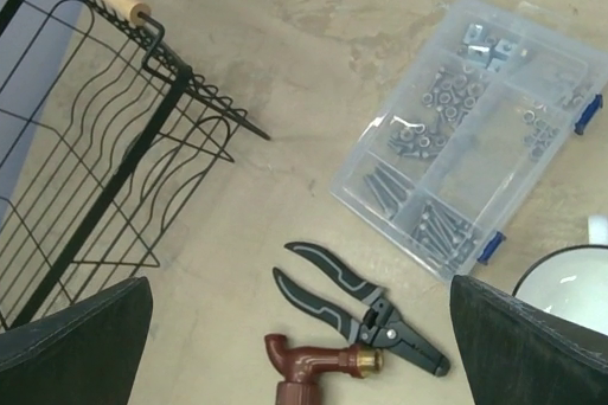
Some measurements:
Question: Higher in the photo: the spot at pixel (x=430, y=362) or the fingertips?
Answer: The fingertips.

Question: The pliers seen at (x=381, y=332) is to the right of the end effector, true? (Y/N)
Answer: Y.

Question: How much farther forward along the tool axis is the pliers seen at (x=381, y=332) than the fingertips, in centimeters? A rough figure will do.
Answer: 13 centimeters.

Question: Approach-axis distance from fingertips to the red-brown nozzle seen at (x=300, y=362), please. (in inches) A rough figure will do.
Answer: 5 inches.

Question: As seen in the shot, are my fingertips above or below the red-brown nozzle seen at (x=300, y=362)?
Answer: Above.

